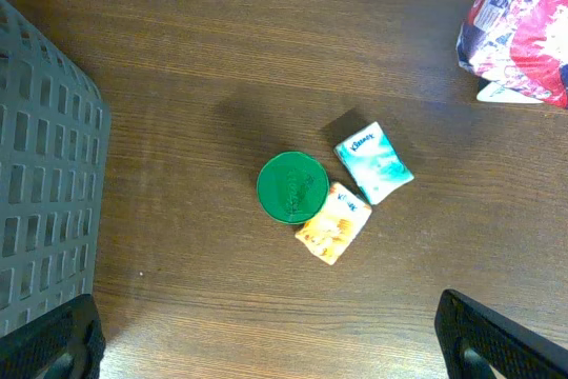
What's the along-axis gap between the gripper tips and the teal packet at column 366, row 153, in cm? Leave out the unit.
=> 27.1
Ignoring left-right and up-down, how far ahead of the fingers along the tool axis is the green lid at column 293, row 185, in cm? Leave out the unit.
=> 20.9
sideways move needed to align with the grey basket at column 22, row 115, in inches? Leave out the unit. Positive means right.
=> -7.0
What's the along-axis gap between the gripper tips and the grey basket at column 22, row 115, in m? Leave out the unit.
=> 0.171
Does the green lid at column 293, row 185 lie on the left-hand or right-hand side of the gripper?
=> right
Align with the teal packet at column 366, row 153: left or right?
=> right
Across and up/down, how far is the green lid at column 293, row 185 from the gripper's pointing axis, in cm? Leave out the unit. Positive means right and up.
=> 2.1, -6.1
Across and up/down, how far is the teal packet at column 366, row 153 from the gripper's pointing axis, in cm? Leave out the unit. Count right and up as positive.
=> 10.1, -5.1
